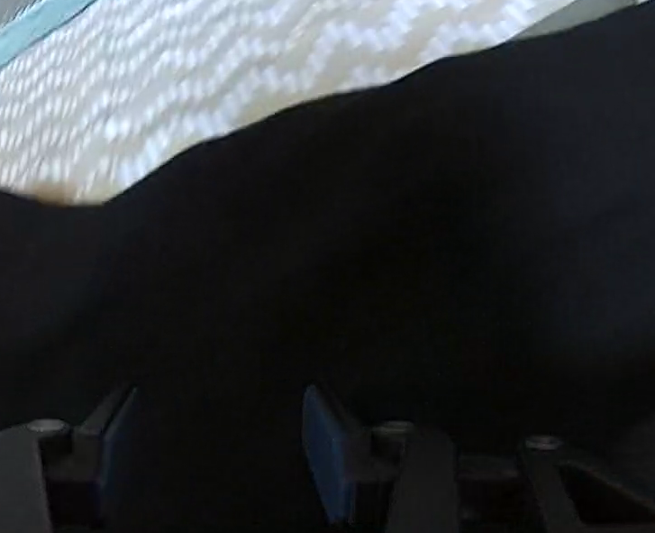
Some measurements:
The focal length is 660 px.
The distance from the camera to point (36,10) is 44.1 cm.
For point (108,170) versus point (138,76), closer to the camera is point (108,170).
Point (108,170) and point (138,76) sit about 6.9 cm from each other.
